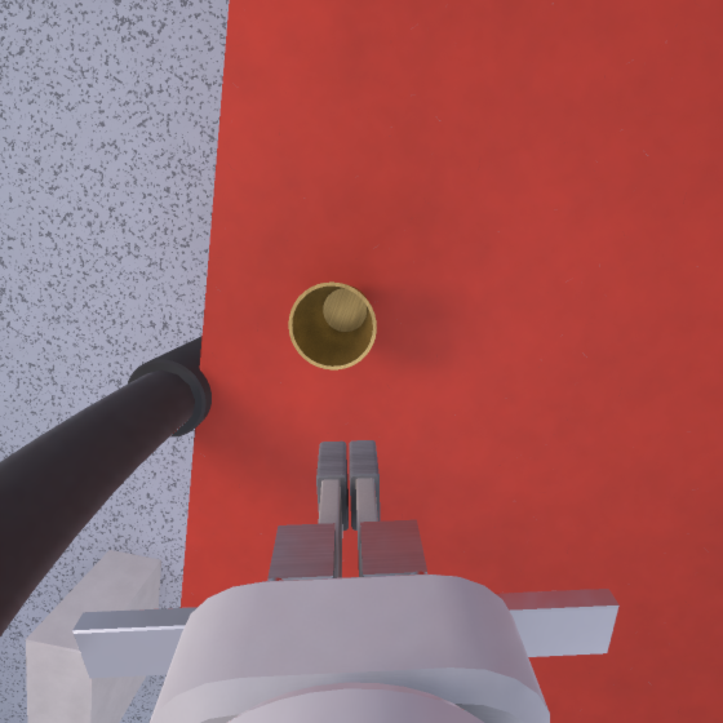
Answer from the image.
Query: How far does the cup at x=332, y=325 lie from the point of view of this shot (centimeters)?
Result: Roughly 48.1 cm from the viewpoint.
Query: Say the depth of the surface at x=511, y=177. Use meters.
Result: I'd say 0.437 m.
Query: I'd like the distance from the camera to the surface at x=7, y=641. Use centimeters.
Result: The surface at x=7, y=641 sits about 165.5 cm away.
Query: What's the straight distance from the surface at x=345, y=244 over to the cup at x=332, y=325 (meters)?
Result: I get 0.084 m.
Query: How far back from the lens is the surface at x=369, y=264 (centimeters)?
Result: About 46.7 cm.
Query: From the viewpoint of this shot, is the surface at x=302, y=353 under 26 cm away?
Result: no
